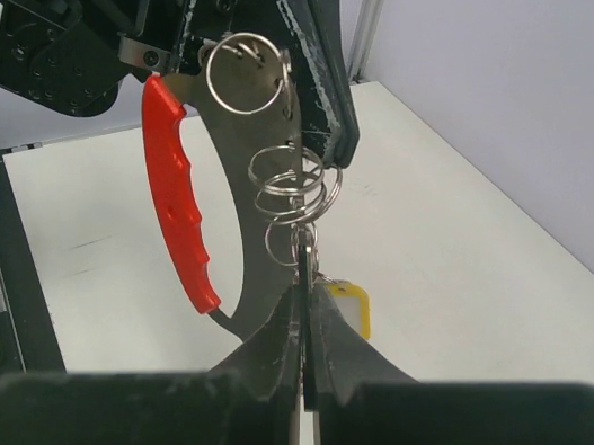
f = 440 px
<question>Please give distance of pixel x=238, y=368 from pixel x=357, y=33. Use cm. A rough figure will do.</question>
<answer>96</answer>
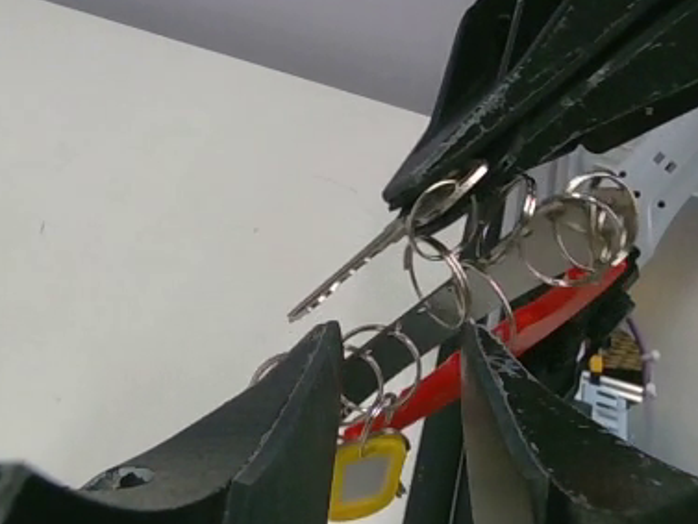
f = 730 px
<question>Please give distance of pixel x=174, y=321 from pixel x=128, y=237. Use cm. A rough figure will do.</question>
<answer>9</answer>
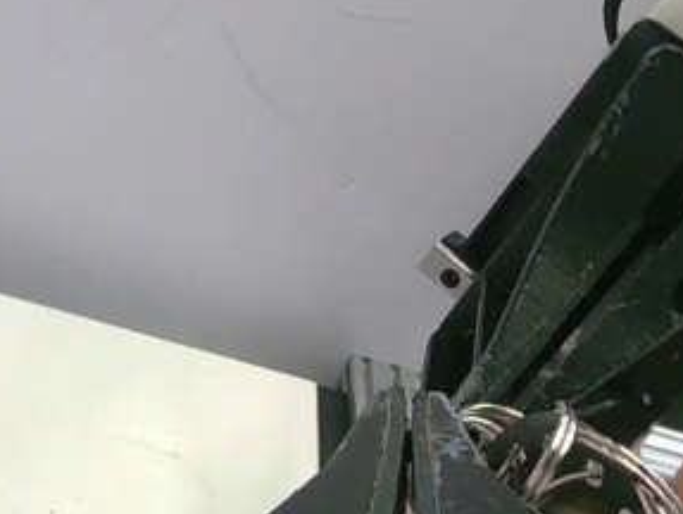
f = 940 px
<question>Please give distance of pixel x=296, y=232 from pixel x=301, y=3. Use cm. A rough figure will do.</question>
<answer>20</answer>
